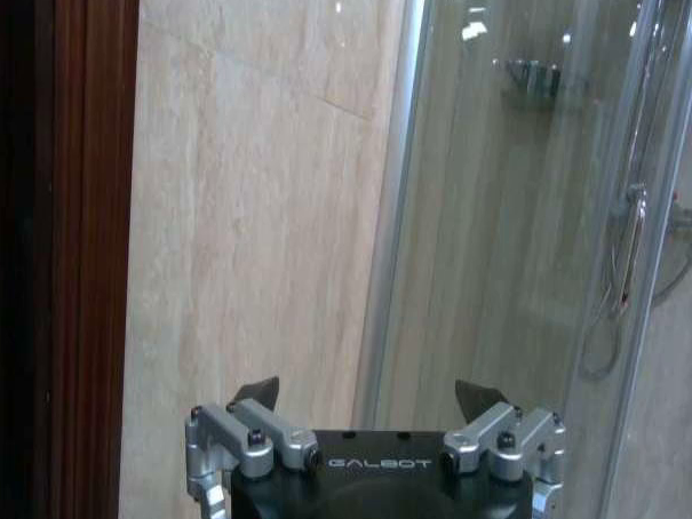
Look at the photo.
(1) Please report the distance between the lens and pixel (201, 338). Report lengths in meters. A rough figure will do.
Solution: 0.48 meters
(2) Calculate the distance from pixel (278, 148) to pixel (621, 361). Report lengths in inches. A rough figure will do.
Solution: 22 inches
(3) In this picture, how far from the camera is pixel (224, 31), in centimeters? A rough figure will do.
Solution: 44 centimeters
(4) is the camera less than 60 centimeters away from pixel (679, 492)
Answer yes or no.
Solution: No
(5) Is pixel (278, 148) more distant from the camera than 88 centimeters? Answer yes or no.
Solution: No
